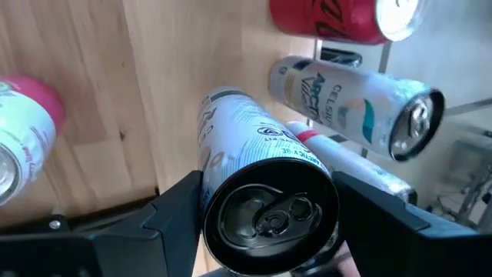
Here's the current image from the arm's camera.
How far does the TCP still need to travel forward to reach the level of the white can at 383,110? Answer in a sentence.
Answer:
Along the gripper's pointing direction, the white can at 383,110 lies ahead of the fingertips by 6.5 cm.
How far does the TCP still need to travel forward to reach the level of the pink-white can at 31,108? Answer in a sentence.
Answer:
Along the gripper's pointing direction, the pink-white can at 31,108 lies ahead of the fingertips by 7.8 cm.
Hey, is the hand aimed at the white can at 383,110 to within about 4 cm?
Answer:
no
The pink-white can at 31,108 is the target. How far do I shift sideways and vertically to align? Answer in a sentence.
Answer:
The in-plane displacement between the gripper axis and the pink-white can at 31,108 amounts to 16.8 cm left and 1.4 cm up.
